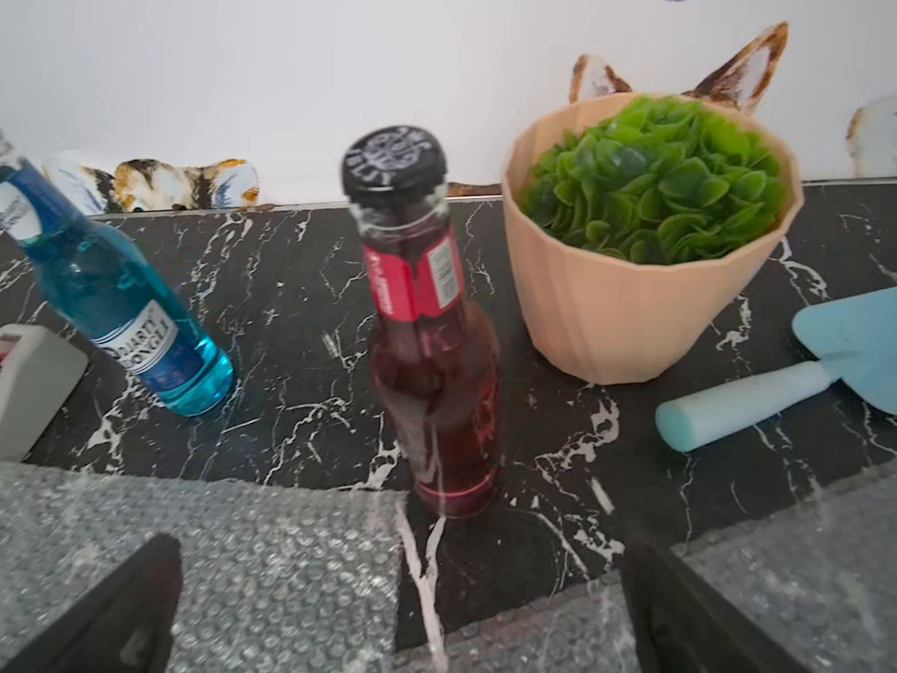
(1) Tell me whether the blue wine bottle at (94, 274) is left or right of the end effector.
Solution: left
(2) Tell me whether the jaws would still fall short of the bubble wrap sheet at (289, 557) once pushed 5 cm along their axis.
Solution: yes
(3) Horizontal and vertical move so the jaws point at the bubble wrap sheet at (289, 557)? Measure in cm.
Solution: left by 6.9; down by 15.8
(4) Along the line the hand is pointing, how far ahead of the fingertips does the blue wine bottle at (94, 274) lie? Measure in cm.
Solution: 15.7
